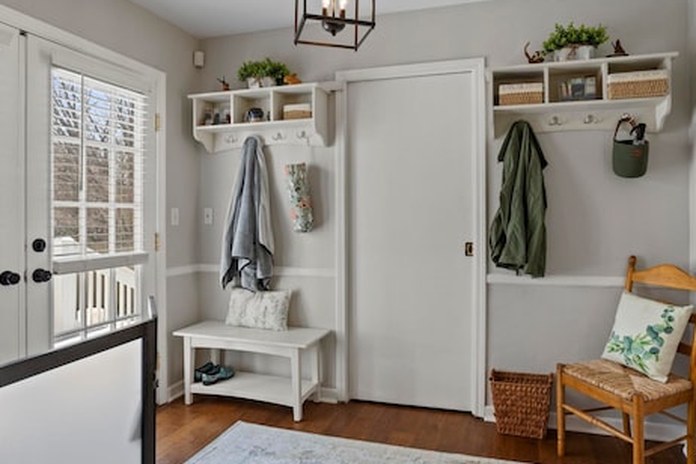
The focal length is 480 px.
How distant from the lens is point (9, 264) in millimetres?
2283

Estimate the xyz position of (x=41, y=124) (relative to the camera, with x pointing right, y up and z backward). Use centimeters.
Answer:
(-148, 53, -239)

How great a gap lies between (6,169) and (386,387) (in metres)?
2.36

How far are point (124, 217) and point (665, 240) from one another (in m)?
3.07

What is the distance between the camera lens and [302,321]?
3.23m

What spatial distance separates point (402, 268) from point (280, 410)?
1.17 metres

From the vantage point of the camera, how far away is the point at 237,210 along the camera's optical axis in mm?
3210

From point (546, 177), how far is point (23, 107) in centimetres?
269

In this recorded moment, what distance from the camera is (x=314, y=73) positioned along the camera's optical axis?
3.16m

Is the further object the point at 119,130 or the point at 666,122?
the point at 119,130

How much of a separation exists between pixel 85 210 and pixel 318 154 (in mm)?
1375

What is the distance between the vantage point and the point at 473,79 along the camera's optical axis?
2785 mm

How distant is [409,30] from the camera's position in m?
2.92

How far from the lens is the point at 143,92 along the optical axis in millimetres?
3026

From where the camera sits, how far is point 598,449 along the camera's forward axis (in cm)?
245

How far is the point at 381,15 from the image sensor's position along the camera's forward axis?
2.95m

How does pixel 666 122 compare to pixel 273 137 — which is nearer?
pixel 666 122

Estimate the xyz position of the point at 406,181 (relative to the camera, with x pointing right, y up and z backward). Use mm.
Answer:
(369, 317, -2969)

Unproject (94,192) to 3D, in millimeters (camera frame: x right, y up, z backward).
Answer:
(-1390, 222, -2706)

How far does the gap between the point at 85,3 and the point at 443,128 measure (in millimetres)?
2094
